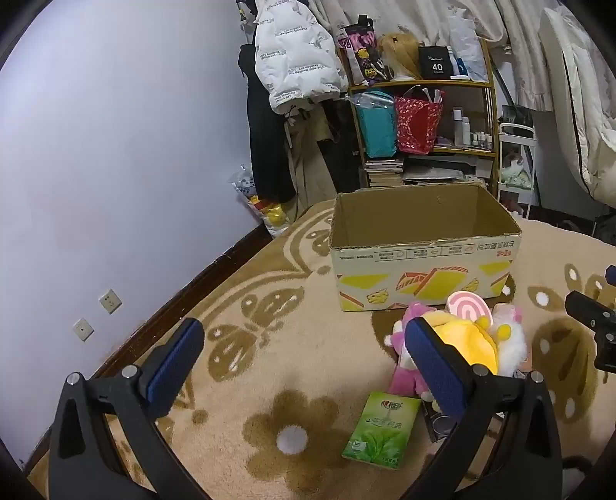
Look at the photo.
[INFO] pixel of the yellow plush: column 468, row 340
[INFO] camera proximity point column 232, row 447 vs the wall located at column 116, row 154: point column 232, row 447
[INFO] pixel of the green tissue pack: column 381, row 435
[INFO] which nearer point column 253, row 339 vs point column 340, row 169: point column 253, row 339
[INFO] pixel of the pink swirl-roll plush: column 468, row 308
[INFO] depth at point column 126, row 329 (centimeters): 85.3
